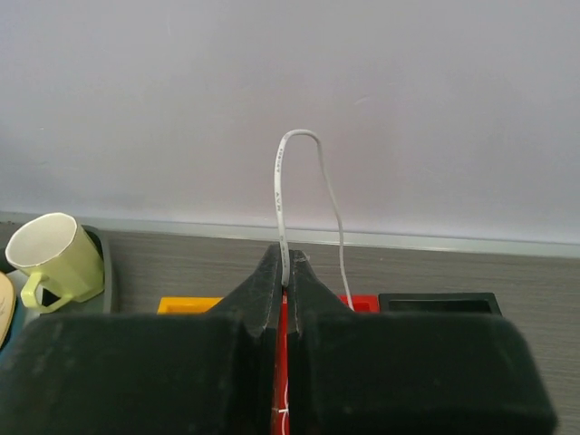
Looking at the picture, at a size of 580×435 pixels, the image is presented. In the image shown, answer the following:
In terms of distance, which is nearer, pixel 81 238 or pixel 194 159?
pixel 81 238

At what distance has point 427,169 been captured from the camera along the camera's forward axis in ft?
1.452

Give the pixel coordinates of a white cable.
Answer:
[278, 181]

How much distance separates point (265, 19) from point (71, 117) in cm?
29.8

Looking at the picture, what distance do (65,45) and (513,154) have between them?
0.518 metres

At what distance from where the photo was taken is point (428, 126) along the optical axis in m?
0.397

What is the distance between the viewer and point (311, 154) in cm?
45.1

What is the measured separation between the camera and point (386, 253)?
50.5 centimetres

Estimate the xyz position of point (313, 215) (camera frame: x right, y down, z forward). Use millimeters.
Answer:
(33, -3, 540)

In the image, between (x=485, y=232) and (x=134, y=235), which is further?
(x=134, y=235)

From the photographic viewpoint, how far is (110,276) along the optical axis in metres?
0.445

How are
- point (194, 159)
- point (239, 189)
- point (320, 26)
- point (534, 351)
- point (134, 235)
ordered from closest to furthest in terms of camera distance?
point (320, 26) → point (534, 351) → point (194, 159) → point (239, 189) → point (134, 235)

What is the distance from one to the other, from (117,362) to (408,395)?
25mm

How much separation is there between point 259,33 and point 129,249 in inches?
14.96

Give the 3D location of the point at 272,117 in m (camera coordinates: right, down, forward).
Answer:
(-0.022, -0.117, 0.417)

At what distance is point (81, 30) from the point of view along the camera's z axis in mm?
368

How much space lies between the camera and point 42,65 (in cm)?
40.7

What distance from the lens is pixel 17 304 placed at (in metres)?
0.437
